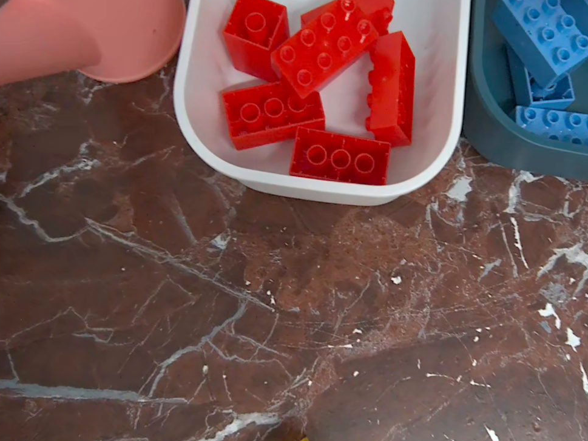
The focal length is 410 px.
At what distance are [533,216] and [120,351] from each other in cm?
29.4

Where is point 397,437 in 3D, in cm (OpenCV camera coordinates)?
(6.7, 13.1, 25.0)

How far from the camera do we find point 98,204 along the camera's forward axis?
30.1cm

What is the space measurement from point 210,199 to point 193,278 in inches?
2.05

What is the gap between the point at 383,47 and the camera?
0.274m

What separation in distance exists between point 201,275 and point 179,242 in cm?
2.6

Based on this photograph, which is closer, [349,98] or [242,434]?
[242,434]

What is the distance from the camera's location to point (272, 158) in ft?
0.960

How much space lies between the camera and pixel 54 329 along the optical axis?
28.4 centimetres

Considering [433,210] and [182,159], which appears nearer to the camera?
[433,210]

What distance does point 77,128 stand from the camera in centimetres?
31.4

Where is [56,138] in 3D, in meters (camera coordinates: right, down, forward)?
(-0.163, -0.052, 0.314)

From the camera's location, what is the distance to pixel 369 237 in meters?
0.280

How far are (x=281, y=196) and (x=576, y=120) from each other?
21.1cm

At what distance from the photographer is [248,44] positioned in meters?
0.271

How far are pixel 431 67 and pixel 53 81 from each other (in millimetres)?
271

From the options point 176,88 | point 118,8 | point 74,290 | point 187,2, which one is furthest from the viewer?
point 187,2

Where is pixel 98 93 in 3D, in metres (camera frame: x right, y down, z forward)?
(-0.137, -0.084, 0.319)

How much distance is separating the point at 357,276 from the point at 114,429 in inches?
7.02

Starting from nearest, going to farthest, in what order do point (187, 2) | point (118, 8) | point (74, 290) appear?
1. point (118, 8)
2. point (74, 290)
3. point (187, 2)

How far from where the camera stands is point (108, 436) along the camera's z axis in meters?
0.267

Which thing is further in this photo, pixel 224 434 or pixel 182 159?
pixel 182 159

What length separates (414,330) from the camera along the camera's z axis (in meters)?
0.264
